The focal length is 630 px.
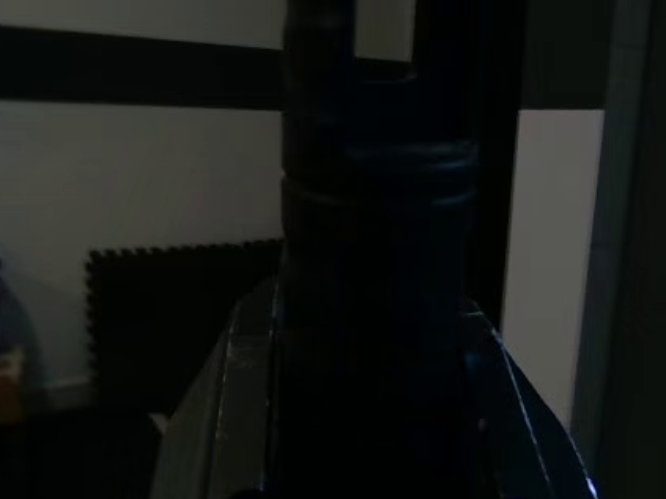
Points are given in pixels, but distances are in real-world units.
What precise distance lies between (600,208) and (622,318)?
0.166 meters

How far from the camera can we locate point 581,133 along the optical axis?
967 mm

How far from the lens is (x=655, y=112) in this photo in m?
0.897

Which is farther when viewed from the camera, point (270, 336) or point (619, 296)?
point (619, 296)

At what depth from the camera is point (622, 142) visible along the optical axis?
3.053ft

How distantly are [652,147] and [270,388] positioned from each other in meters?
0.958

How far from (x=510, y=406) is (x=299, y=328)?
25mm

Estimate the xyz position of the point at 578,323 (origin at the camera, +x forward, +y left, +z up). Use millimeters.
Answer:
(977, -373, -112)

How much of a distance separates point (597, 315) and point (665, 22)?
1.423 ft

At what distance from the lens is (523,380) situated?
0.077 m

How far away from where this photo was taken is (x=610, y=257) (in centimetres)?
95.3

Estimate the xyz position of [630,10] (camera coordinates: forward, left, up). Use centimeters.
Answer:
(90.0, -42.9, 34.7)

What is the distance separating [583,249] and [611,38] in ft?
1.023

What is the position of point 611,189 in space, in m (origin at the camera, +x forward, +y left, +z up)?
(0.943, -0.413, 0.090)

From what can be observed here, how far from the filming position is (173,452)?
71mm

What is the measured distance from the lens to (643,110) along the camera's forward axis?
925mm

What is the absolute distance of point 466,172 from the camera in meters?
0.067

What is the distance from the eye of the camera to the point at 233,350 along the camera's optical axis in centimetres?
7.9
